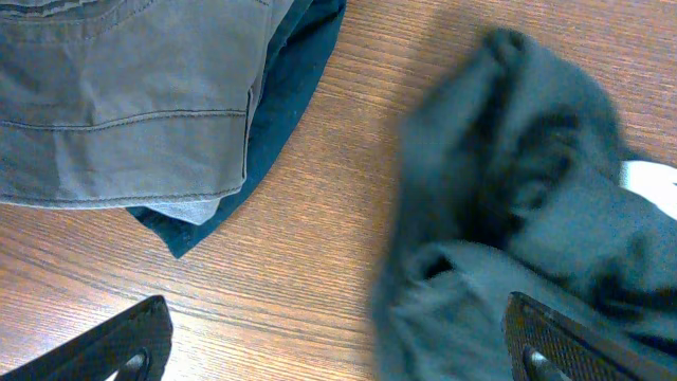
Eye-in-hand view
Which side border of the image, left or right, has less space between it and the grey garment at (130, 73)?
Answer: left
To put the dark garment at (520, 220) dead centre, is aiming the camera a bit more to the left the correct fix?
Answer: no
